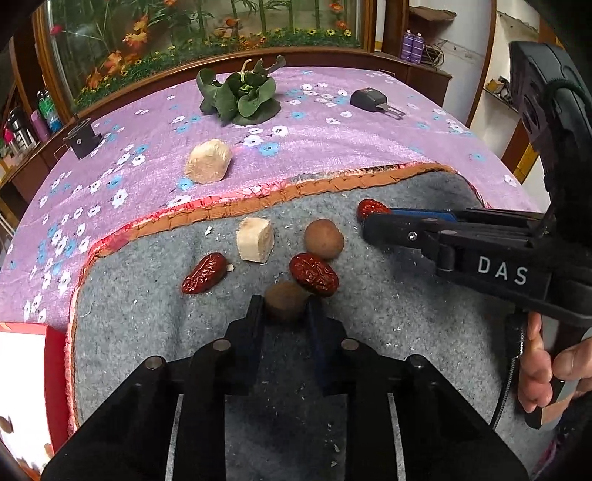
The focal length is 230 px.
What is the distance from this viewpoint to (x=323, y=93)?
13.38 inches

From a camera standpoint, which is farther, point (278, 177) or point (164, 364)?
point (278, 177)

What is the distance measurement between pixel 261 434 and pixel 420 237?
0.428ft

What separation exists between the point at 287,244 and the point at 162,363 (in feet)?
0.355

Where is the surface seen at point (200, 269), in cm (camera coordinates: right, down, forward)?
(-5.0, 1.6, 13.0)

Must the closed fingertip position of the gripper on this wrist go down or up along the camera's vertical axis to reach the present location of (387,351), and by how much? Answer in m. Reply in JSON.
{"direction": "down", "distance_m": 0.027}

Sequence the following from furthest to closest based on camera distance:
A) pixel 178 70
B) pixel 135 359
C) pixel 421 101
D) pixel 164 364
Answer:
pixel 178 70 → pixel 421 101 → pixel 135 359 → pixel 164 364

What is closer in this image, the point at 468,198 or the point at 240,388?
the point at 240,388

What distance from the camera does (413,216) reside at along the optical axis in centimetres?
11.1

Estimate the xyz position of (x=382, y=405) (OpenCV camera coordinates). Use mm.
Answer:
(27, 45, 47)

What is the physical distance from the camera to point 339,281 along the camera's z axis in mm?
138

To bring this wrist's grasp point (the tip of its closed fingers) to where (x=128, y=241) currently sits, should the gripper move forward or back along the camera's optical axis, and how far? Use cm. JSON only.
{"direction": "forward", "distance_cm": 2.2}

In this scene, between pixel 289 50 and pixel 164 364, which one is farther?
pixel 289 50

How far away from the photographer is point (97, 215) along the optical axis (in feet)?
0.626

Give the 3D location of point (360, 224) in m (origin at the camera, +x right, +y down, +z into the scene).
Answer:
(0.056, -0.014, 0.162)

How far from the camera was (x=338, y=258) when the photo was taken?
0.147 meters

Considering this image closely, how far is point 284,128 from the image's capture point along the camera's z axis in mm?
250

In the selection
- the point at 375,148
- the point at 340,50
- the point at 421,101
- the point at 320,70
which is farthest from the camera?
the point at 340,50

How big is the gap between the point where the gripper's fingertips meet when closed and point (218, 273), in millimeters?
43

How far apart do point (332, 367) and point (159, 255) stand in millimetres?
137

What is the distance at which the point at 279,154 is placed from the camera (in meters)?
0.218

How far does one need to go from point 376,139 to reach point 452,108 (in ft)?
5.043

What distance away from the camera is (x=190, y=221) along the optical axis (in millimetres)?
161

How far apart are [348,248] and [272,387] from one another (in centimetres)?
10.0

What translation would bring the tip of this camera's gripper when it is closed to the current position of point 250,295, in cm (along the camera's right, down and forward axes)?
(-2.0, -0.3, 0.4)

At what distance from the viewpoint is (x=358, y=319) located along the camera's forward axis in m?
0.124

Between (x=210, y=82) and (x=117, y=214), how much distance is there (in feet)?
0.702
